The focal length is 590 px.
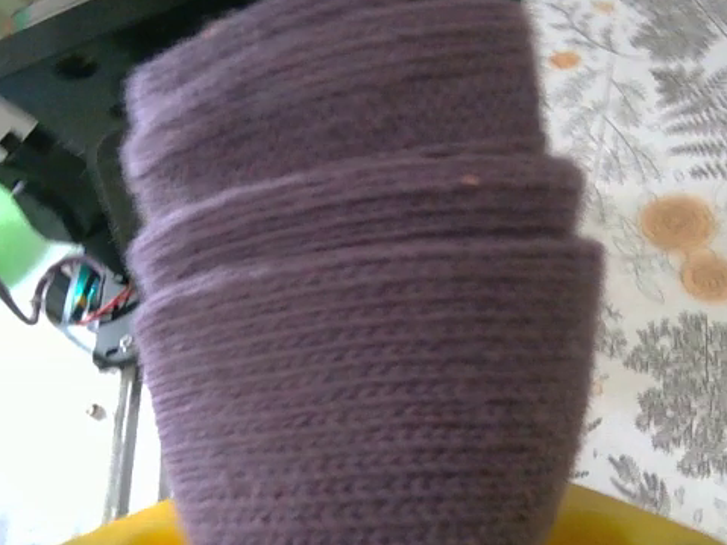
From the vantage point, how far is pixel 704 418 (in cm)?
28.2

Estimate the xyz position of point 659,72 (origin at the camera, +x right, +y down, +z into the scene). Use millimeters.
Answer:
(210, -142, 414)

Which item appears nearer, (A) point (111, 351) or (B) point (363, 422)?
(B) point (363, 422)

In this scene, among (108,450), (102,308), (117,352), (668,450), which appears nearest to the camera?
(668,450)

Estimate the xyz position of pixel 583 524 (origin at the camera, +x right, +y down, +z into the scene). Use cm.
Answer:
(2.7, 3.0, 7.1)

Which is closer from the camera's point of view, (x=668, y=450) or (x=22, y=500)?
(x=668, y=450)

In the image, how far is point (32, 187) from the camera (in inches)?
14.12

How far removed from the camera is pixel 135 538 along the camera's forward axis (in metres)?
0.07

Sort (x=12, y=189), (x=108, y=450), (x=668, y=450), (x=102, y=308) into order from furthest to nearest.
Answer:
1. (x=102, y=308)
2. (x=108, y=450)
3. (x=12, y=189)
4. (x=668, y=450)

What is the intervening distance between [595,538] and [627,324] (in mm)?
275

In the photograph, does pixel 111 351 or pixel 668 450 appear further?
pixel 111 351

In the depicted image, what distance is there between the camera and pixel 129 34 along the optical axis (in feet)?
0.33

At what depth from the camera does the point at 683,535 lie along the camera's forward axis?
0.218ft

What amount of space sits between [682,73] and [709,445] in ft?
0.86

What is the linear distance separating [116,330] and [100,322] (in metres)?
0.02

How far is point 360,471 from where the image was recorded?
1.92 inches

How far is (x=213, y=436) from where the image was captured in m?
0.06

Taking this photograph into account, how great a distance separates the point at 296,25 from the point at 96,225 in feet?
1.23

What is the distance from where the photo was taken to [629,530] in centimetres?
6.8

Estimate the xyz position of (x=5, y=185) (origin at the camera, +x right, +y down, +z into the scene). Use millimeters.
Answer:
(-222, -54, 364)

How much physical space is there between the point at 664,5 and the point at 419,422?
0.51m

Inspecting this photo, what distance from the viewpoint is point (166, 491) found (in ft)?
1.18

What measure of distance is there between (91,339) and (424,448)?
18.20 inches
